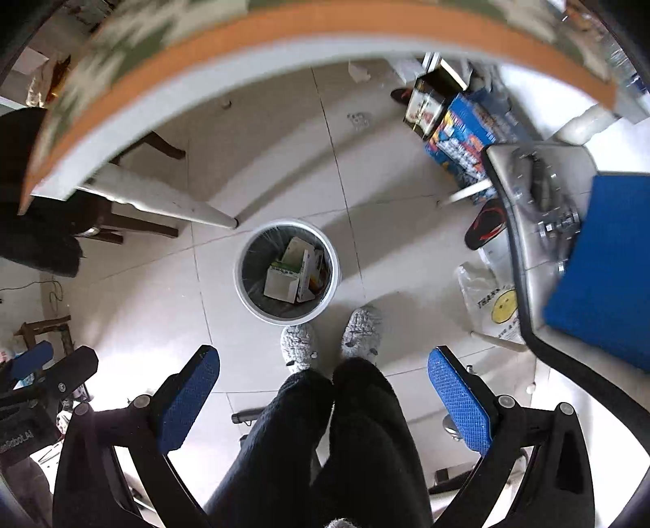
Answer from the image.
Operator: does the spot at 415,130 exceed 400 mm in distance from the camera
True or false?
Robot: True
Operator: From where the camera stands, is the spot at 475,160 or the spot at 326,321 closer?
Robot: The spot at 475,160
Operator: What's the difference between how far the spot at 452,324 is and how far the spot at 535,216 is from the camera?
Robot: 445 mm
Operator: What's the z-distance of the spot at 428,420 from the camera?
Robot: 790 mm
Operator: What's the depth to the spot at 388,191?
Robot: 790 mm
